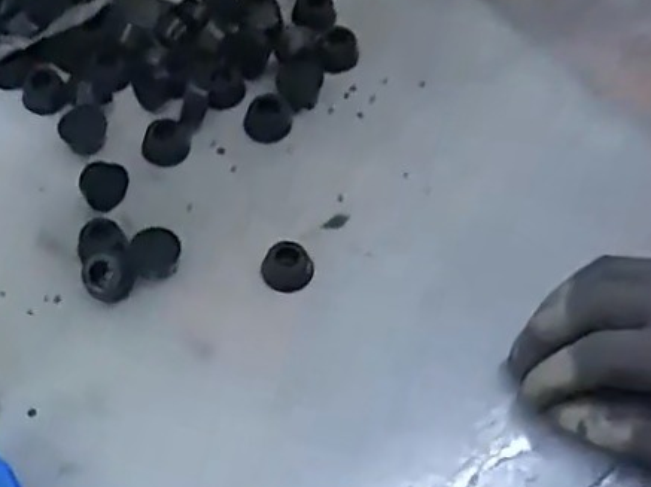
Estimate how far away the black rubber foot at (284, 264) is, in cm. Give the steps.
Edge pixels: (260, 267), (315, 267)
Actual size ≈ 2.6 cm
Size in pixels = 315 - 260 = 55 px
Focal length ≈ 910 px
Distance = focal length × actual size / size in pixels = 910 × 2.6 / 55 = 43.0 cm
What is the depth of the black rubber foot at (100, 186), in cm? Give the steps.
Edge pixels: (103, 160), (103, 212)
Actual size ≈ 2.6 cm
Size in pixels = 212 - 160 = 52 px
Distance = focal length × actual size / size in pixels = 910 × 2.6 / 52 = 45.5 cm
